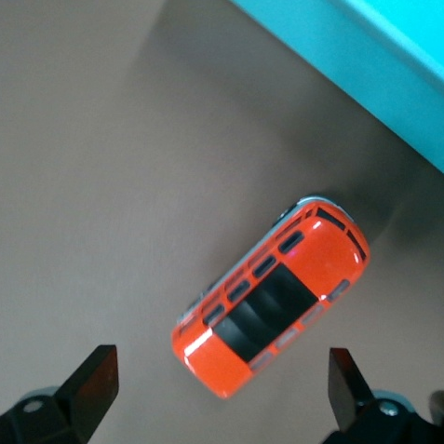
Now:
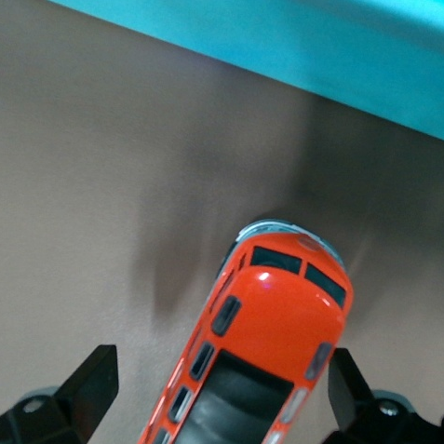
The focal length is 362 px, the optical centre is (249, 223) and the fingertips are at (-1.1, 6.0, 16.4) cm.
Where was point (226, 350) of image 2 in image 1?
[283, 264]
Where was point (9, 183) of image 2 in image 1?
[143, 114]
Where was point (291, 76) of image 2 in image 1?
[374, 106]
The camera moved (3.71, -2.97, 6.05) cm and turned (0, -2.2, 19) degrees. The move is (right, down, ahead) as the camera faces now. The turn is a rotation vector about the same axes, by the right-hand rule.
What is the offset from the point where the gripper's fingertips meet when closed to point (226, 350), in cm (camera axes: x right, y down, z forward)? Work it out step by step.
Match in image 1: (283, 264)
Lens distortion: small
Corrected for the turn = (283, 264) rotated by (0, 2.2, -19) degrees = (308, 249)
Parallax in y = 249 - 350 = -101 px
Pixels from centre = 249 - 223 = 26 px
Depth = (focal length * move down - pixels from centre * move ahead) / parallax = (362 * (-2.97) - 26 * 6.05) / (-101) = (-1075.14 - 157.3) / (-101) = -1232.44 / (-101) = 12.2 cm
Right of the camera = (x - centre x) * depth / focal length = (226 - 249) * 12.2 / 362 = -0.8 cm
Down from the camera = (y - centre y) * depth / focal length = (350 - 223) * 12.2 / 362 = 4.3 cm
Offset = (right, down, depth) - fingertips = (-0.8, 4.3, 12.2) - (-1.1, 6.0, 16.4) = (0.3, -1.7, -4.2) cm
Would closing now pinch that exact spot? no
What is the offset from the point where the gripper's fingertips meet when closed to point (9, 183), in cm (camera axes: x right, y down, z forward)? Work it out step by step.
Match in image 1: (143, 114)
Lens distortion: small
Corrected for the turn = (143, 114) rotated by (0, 2.2, -19) degrees = (128, 153)
Parallax in x = 128 - 9 = 119 px
Pixels from centre = 128 - 249 = -121 px
Depth = (focal length * move right - pixels from centre * move ahead) / parallax = (362 * 3.71 - (-121) * 6.05) / 119 = (1343.02 - (-732.05)) / 119 = 2075.07 / 119 = 17.4 cm
Right of the camera ~ -11.7 cm
Down from the camera ~ -2.0 cm
Offset = (right, down, depth) - fingertips = (-11.7, -2.0, 17.4) - (-1.1, 6.0, 16.4) = (-10.6, -8.0, 1.0) cm
Would closing now pinch that exact spot? no
